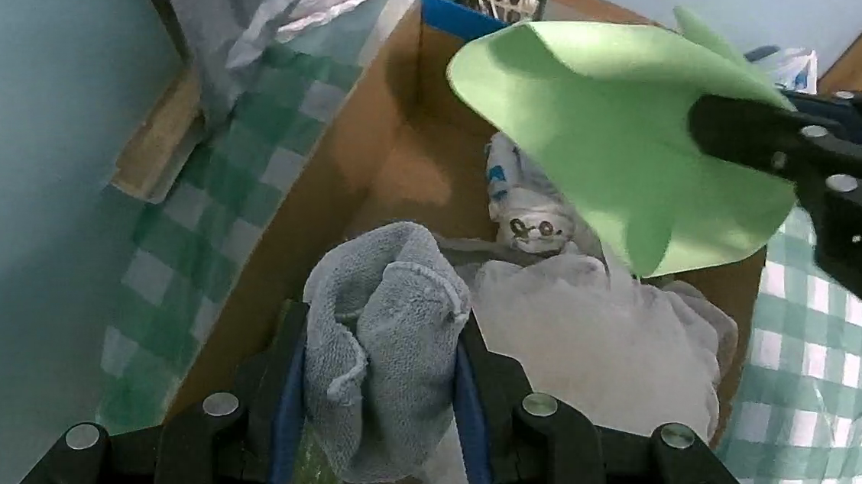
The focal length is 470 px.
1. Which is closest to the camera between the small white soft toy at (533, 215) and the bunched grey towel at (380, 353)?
The bunched grey towel.
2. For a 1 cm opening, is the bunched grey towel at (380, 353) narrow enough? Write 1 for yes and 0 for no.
0
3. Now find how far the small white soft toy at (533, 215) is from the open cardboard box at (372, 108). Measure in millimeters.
~100 mm.
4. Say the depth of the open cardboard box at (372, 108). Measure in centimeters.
~24.5 cm.
